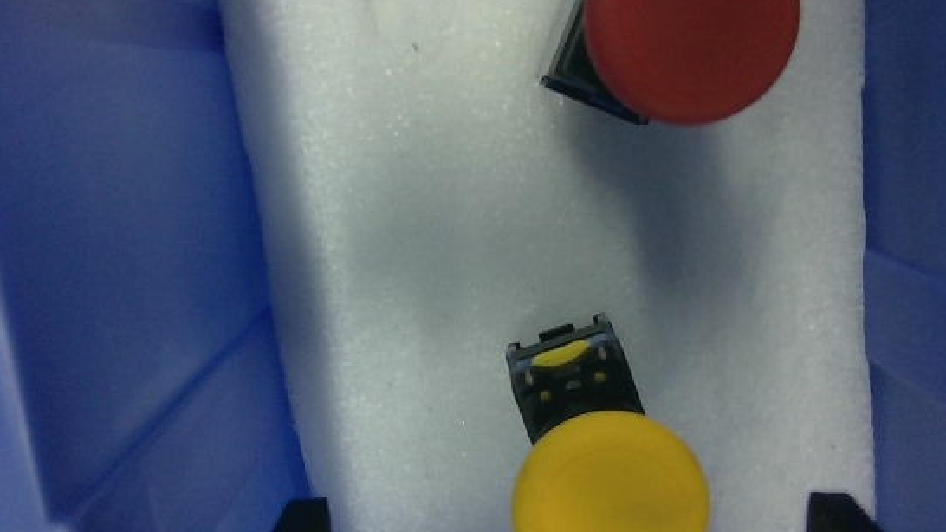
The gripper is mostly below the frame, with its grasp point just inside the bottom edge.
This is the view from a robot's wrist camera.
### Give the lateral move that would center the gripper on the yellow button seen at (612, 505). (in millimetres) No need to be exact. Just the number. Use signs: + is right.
9

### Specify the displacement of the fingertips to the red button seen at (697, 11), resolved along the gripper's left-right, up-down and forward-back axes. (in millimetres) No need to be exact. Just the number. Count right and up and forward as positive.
21, 97, -12

